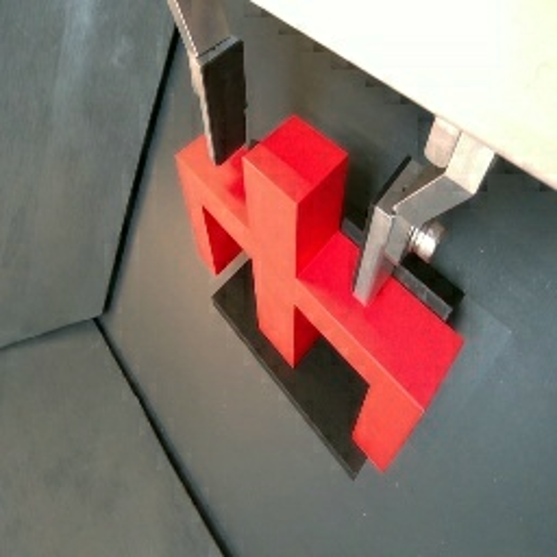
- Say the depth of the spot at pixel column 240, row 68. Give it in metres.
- 0.148 metres
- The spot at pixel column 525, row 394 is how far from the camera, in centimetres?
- 16.2 centimetres
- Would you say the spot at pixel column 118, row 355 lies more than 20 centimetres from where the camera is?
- yes
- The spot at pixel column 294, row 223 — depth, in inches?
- 5.0 inches
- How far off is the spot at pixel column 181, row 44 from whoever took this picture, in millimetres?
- 283 millimetres
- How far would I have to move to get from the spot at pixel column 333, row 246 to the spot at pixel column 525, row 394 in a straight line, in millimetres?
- 108 millimetres
